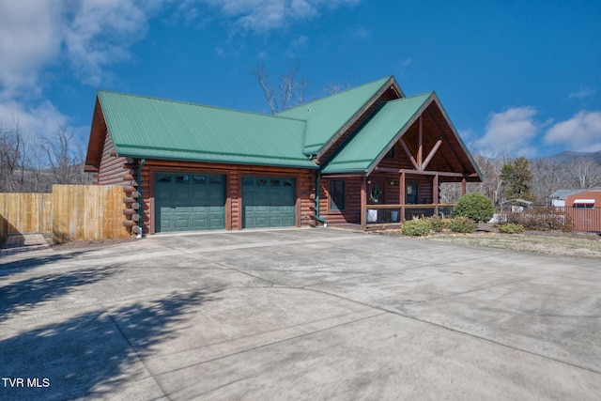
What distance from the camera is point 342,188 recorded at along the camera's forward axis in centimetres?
2022

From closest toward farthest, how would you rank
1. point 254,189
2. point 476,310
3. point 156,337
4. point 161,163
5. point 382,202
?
point 156,337
point 476,310
point 161,163
point 254,189
point 382,202

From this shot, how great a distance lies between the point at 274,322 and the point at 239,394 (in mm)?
1772

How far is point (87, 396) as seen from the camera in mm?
3125

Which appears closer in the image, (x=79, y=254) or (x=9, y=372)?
(x=9, y=372)

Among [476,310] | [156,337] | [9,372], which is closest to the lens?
[9,372]

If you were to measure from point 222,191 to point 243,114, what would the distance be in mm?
5772

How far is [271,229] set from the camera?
1727cm

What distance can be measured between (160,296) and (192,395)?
3282mm

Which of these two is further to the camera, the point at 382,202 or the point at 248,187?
the point at 382,202

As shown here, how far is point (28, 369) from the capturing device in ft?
11.8

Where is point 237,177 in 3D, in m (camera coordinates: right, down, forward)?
(-2.78, -1.03, 16.55)

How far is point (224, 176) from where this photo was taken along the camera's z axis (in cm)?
1639

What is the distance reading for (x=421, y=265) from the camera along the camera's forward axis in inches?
353

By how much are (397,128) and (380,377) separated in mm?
14697

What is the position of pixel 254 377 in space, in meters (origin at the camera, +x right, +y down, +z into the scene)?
(-0.43, 1.62, 3.46)

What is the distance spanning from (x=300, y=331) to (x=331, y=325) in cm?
45

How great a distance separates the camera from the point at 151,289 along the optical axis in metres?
6.53

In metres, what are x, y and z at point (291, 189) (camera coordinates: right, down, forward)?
(-0.43, -0.55, 18.36)

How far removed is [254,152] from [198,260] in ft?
27.4

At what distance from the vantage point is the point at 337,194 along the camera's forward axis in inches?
787

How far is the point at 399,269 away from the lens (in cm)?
851
